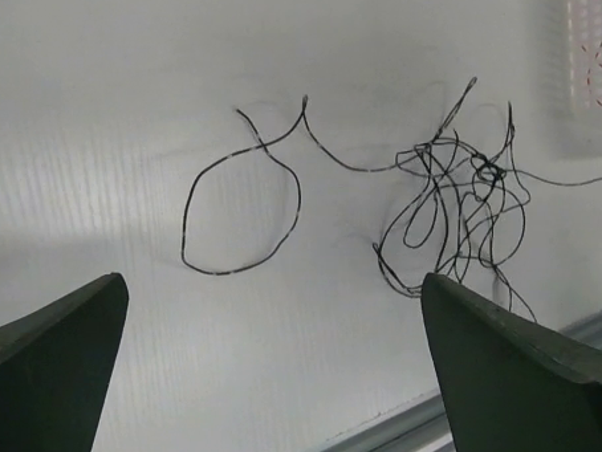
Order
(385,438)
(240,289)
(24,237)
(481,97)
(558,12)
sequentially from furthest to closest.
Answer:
(558,12) > (481,97) > (385,438) > (240,289) > (24,237)

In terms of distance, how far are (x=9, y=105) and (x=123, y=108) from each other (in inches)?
2.18

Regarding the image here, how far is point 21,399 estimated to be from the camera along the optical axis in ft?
0.285

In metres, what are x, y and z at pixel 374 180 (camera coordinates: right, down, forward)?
(0.049, -0.032, 0.376)

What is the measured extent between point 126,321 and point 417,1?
30.8 cm

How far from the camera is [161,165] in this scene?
28.5cm

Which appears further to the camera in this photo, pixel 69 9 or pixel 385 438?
pixel 385 438

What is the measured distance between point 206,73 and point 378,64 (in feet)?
0.445

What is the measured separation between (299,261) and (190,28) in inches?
6.22

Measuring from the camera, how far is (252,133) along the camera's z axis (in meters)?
0.318

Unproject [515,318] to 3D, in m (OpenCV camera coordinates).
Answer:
(0.043, 0.019, 0.108)

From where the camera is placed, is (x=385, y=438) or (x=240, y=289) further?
(x=385, y=438)

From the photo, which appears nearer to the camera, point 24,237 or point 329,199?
point 24,237

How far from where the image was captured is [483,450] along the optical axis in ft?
0.351

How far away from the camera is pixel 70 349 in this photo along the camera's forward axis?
10.7 centimetres

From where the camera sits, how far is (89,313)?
11.8 cm

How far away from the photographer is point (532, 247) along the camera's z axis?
0.489m

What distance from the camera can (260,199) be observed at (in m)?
0.323

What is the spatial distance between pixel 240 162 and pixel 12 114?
12.6 cm

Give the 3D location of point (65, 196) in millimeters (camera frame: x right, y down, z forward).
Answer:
(-122, -15, 257)

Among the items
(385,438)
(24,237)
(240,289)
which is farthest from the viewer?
(385,438)

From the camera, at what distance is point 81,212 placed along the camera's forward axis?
26.2cm

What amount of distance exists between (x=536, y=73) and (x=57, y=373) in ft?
1.610
